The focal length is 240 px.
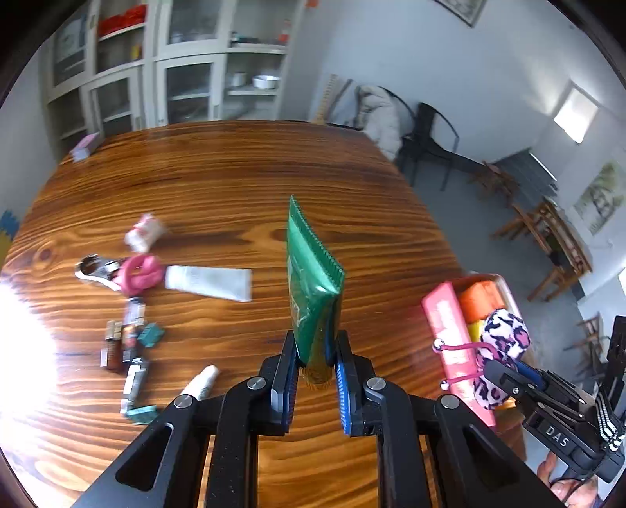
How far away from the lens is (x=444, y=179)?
6.987ft

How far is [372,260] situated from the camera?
1.202 feet

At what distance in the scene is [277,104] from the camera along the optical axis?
1250 millimetres

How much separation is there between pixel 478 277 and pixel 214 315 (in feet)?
1.315

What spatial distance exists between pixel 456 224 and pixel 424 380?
6.727 feet

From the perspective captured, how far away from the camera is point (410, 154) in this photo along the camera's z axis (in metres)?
2.211

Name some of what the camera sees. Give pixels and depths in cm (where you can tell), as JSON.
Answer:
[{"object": "wooden table", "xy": [235, 188], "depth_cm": 38.5}, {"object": "small white tube", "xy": [202, 383], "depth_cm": 21.4}, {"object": "wrapped roll", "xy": [143, 233], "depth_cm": 25.4}, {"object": "green tube", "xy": [311, 289]}, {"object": "pink-walled container", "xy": [446, 313], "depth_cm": 30.0}]

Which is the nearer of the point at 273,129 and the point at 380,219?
the point at 380,219

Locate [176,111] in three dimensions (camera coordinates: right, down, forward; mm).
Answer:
(-905, -1058, 1091)

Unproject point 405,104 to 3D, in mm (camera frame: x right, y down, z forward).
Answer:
(758, -1457, 1587)

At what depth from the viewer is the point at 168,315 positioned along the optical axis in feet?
0.800

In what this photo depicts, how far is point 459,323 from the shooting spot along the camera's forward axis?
27.5 centimetres

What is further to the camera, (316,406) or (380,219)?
(380,219)

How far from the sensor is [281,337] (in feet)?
0.877

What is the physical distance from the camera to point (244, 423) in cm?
5.6

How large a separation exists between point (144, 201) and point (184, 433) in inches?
16.31

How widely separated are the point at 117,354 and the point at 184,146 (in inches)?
18.02

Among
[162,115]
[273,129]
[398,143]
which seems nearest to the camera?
[273,129]
